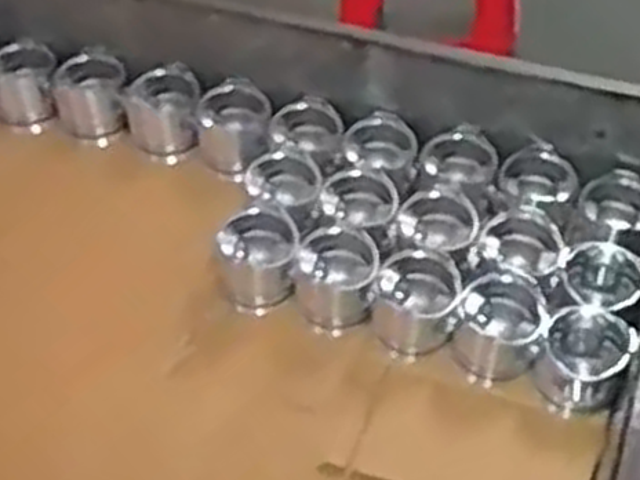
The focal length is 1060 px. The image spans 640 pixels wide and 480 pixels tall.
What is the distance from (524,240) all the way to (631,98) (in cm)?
20.6

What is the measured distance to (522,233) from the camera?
1221mm

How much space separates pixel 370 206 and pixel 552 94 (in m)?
0.254

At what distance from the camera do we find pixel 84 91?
1.460m

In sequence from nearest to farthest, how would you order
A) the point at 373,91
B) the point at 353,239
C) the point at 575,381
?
the point at 575,381 → the point at 353,239 → the point at 373,91

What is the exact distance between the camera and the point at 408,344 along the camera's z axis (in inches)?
46.49

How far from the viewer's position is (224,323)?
49.13 inches

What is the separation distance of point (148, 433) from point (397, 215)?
1.264 feet

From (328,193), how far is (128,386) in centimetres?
32.9

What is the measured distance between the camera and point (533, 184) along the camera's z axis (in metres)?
1.307

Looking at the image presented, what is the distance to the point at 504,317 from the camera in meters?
1.171

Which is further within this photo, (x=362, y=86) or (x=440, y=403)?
(x=362, y=86)

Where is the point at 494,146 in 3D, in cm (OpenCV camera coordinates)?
(21.6, -11.5, 130.5)

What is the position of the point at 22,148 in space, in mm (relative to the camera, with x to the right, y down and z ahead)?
(-400, -123, 1472)

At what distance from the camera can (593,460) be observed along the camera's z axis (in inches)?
43.36

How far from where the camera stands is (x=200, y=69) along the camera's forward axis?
55.30 inches

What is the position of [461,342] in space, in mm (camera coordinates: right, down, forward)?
(159, 115, 1179)

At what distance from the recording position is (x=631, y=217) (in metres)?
1.257

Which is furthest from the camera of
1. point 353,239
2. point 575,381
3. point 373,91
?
point 373,91

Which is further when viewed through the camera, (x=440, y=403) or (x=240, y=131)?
(x=240, y=131)

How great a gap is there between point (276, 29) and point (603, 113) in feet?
1.369

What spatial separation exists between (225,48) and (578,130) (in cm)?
45.8

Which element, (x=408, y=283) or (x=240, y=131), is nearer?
(x=408, y=283)
